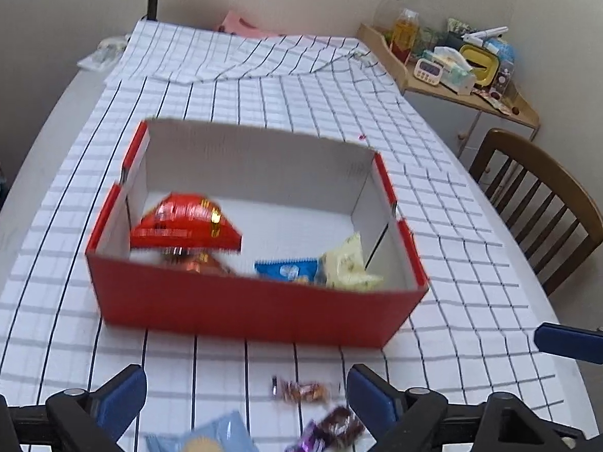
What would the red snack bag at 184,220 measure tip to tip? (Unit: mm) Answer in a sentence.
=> That's around 88mm.
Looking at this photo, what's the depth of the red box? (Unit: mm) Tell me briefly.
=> Estimated at 487mm.
